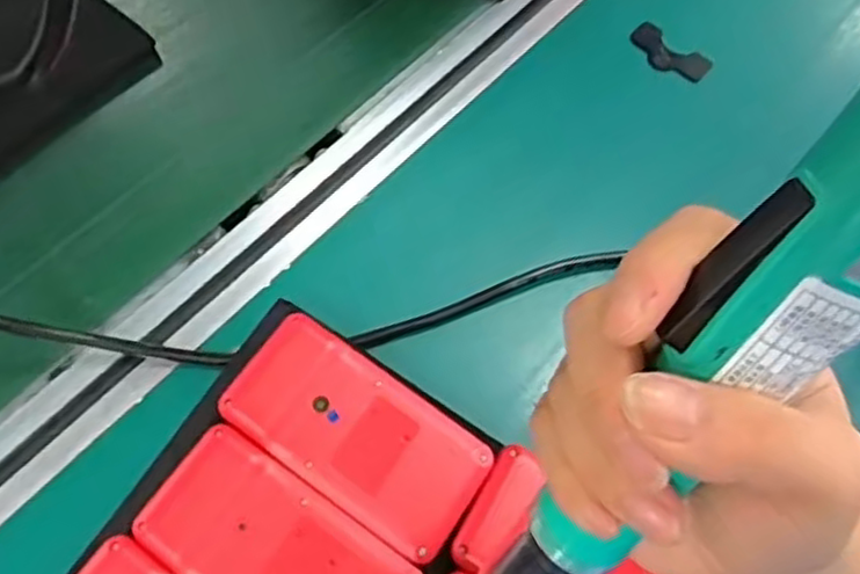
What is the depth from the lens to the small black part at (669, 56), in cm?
53.1
